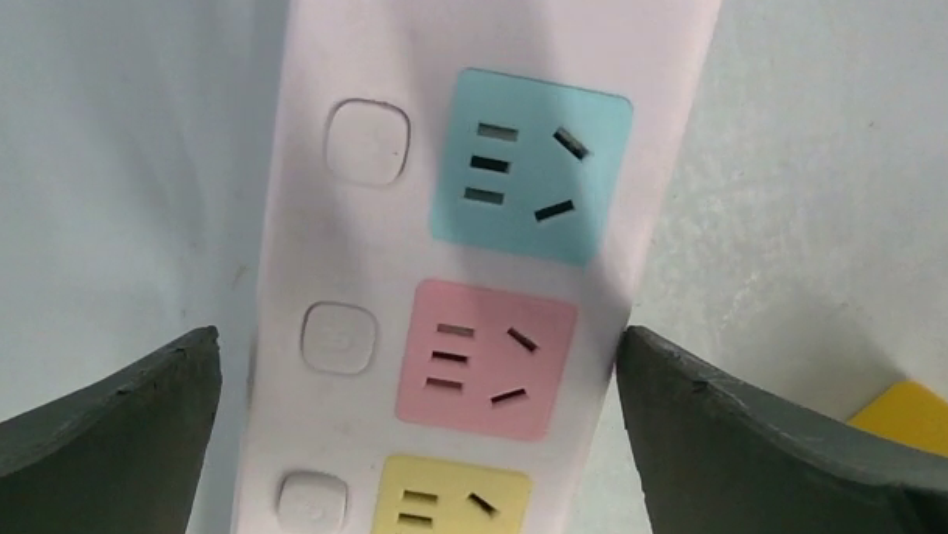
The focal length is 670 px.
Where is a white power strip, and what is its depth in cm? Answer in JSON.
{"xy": [500, 24], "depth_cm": 12.4}
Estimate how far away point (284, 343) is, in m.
0.142
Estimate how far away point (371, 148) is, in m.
0.130
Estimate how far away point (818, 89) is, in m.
0.155
